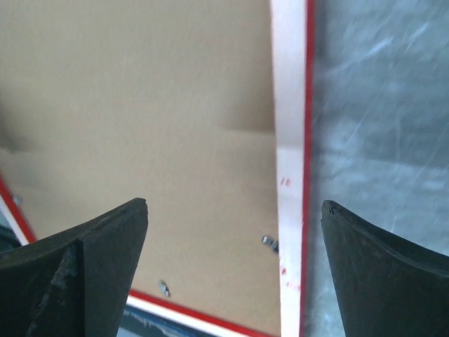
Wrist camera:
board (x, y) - (138, 105)
